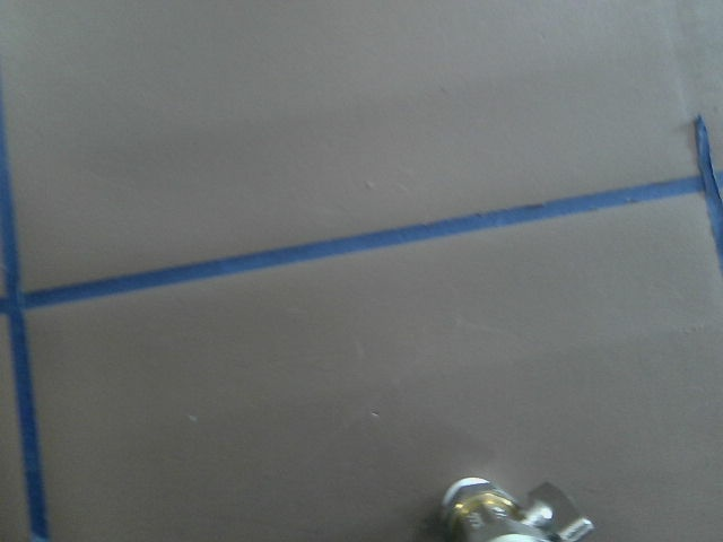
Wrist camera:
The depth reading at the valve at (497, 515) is 11.0 inches.
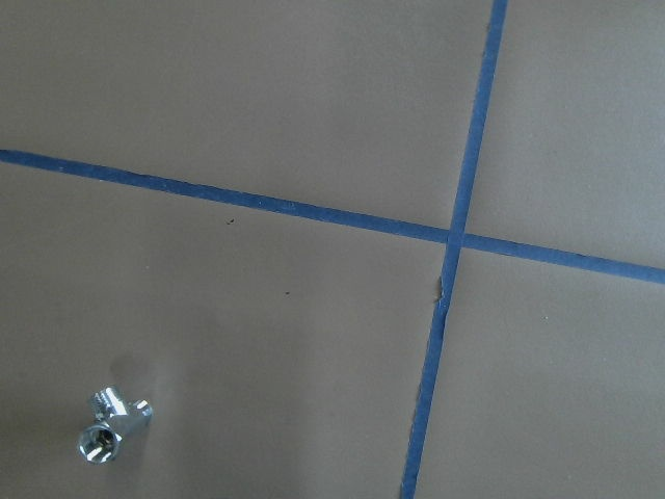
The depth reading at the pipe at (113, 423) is 11.6 inches.
